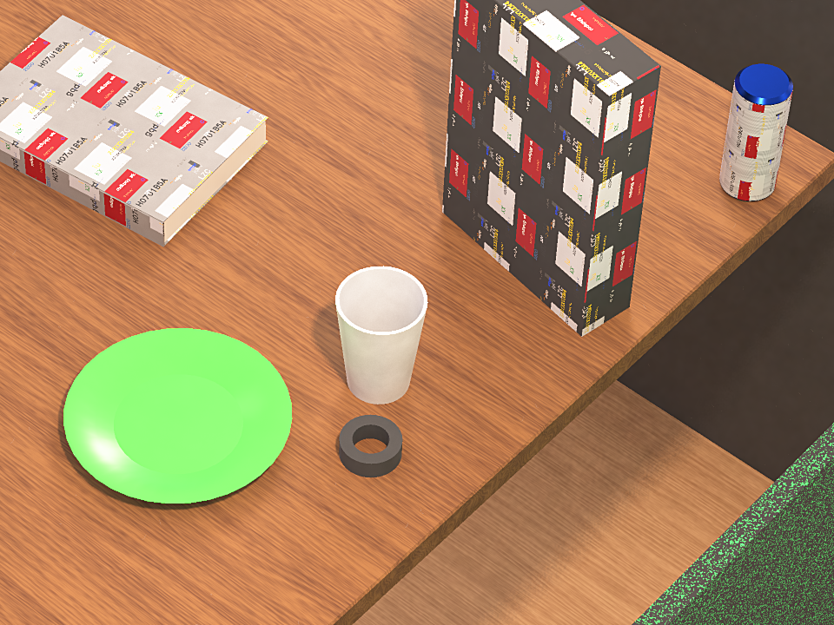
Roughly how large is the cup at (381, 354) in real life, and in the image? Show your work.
True span ≈ 12.2 cm
Endpoints: (381, 266), (381, 404)
Span in pixels = 404 − 266 = 138 px
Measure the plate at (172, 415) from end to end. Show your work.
True span ≈ 19.5 cm
Endpoints: (63, 415), (291, 415)
Span in pixels = 291 − 63 = 228 px
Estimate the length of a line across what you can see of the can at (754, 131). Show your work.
True span ≈ 5.2 cm
Endpoints: (727, 127), (784, 137)
Span in pixels = √((784 − 727)² + (137 − 127)²) = 58 px
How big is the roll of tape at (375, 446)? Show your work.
True span ≈ 5.3 cm
Endpoints: (339, 446), (401, 446)
Span in pixels = 401 − 339 = 62 px
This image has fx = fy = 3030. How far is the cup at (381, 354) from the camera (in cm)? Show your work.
Depth = focal length × true span ÷ span in pixels = 3030 × 12.2 ÷ 138 = 267.9 cm
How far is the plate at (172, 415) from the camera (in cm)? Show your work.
Depth = focal length × true span ÷ span in pixels = 3030 × 19.5 ÷ 228 = 259.1 cm
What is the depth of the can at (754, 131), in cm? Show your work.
Depth = focal length × true span ÷ span in pixels = 3030 × 5.2 ÷ 58 = 271.7 cm
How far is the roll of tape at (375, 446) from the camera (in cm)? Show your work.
Depth = focal length × true span ÷ span in pixels = 3030 × 5.3 ÷ 62 = 259.0 cm
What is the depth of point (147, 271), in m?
2.74
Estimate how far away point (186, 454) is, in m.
2.60
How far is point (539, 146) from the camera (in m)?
2.60
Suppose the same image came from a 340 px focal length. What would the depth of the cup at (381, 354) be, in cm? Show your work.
Depth = focal length × true span ÷ span in pixels = 340 × 12.2 ÷ 138 = 30.1 cm
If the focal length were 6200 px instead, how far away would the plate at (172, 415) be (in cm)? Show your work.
Depth = focal length × true span ÷ span in pixels = 6200 × 19.5 ÷ 228 = 530.3 cm
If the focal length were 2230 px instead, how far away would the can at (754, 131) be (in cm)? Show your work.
Depth = focal length × true span ÷ span in pixels = 2230 × 5.2 ÷ 58 = 199.9 cm
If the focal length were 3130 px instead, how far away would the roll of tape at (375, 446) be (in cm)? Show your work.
Depth = focal length × true span ÷ span in pixels = 3130 × 5.3 ÷ 62 = 267.6 cm
